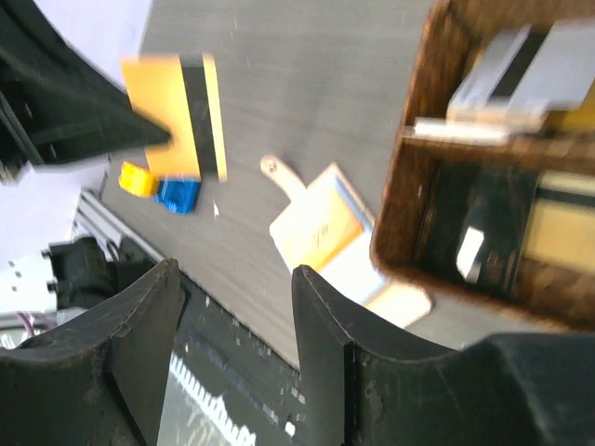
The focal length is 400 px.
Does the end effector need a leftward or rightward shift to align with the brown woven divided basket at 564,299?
right
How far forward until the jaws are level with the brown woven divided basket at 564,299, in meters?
0.044
